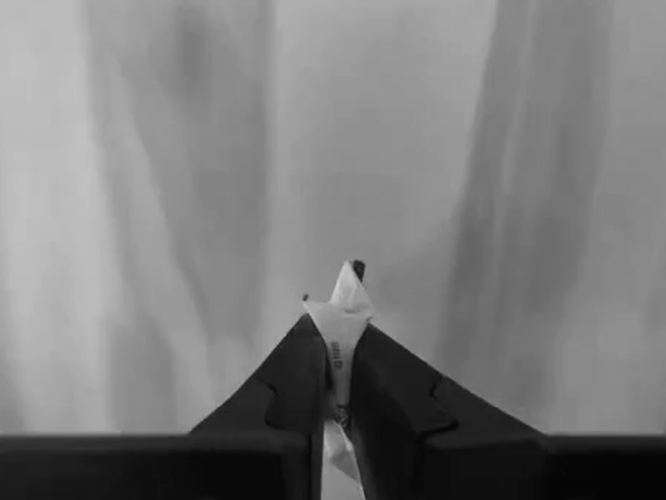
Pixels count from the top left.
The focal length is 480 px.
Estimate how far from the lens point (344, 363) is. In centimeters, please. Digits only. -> 9.1
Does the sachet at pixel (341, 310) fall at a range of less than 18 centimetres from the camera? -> yes
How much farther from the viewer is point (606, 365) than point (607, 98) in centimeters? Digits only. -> 2.1
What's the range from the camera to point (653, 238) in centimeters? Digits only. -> 11.4
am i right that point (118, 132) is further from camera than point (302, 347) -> yes
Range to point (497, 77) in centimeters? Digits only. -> 10.3
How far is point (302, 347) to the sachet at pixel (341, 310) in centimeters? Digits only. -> 1.4
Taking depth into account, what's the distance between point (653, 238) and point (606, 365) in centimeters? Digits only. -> 3.4
